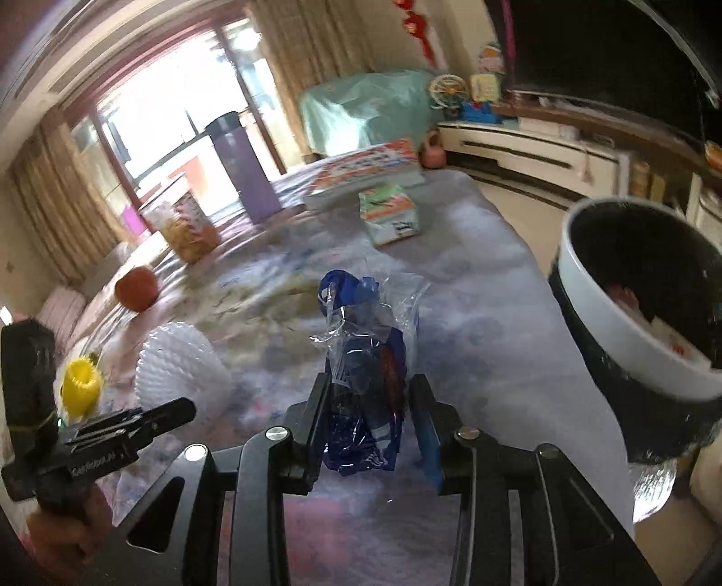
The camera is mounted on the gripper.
### I need the width of the small carton near (389, 214). A rough figure will do. Tell me briefly.
The small carton near (389, 214): about 46 millimeters.

